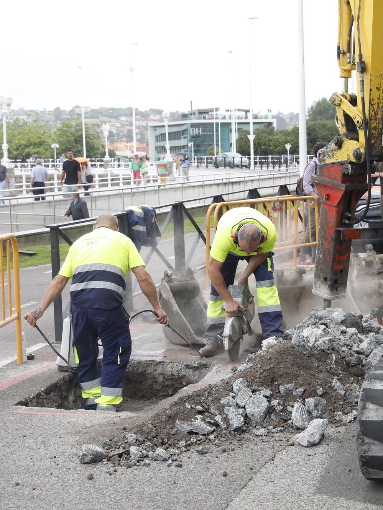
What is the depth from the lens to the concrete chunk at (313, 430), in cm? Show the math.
Opposite edges: (300, 444), (326, 419)
True size across the view ≈ 24.0 cm
Apparent size = √((326 - 300)² + (444 - 419)²) = 36 px
Focal length ≈ 720 px
Distance from the camera = focal length × true size / apparent size = 720 × 24.0 / 36 = 480.0 cm
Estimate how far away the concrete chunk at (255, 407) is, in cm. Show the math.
Opposite edges: (265, 398), (249, 418)
True size across the view ≈ 18.5 cm
Apparent size = √((265 - 249)² + (418 - 398)²) = 26 px
Distance from the camera = focal length × true size / apparent size = 720 × 18.5 / 26 = 512.3 cm
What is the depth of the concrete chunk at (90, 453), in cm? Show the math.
Opposite edges: (80, 454), (105, 454)
True size across the view ≈ 15.6 cm
Apparent size = 105 - 80 = 25 px
Distance from the camera = focal length × true size / apparent size = 720 × 15.6 / 25 = 449.3 cm
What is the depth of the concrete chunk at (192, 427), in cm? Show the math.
Opposite edges: (175, 424), (214, 428)
True size across the view ≈ 27.0 cm
Apparent size = √((214 - 175)² + (428 - 424)²) = 39 px
Distance from the camera = focal length × true size / apparent size = 720 × 27.0 / 39 = 498.5 cm
